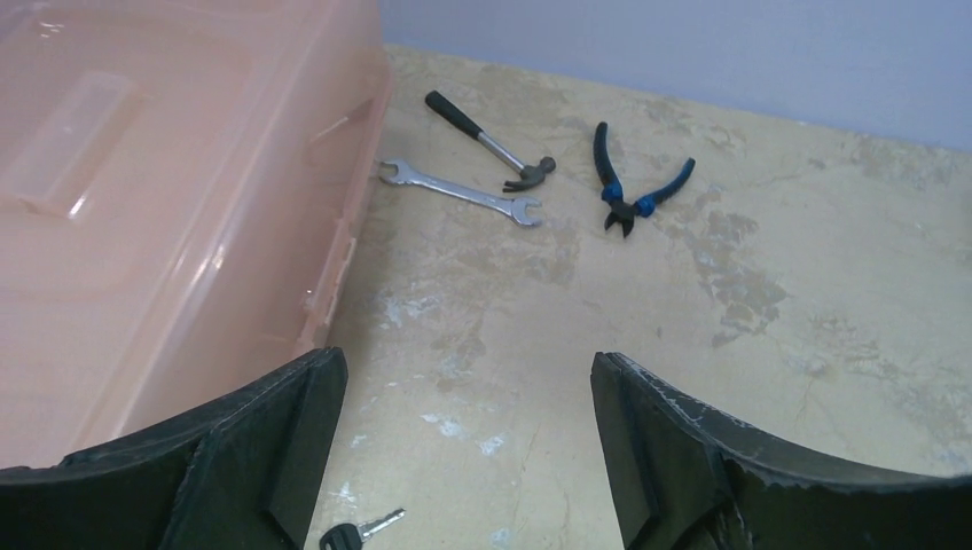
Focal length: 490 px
Which direction in the picture, right or left, would the hammer seen at (x=531, y=172) travel if it were pushed directly away from the gripper? right
Would a small rightward step of the gripper, as seen by the wrist camera, shrink its side-to-side gap to the hammer seen at (x=531, y=172)? yes
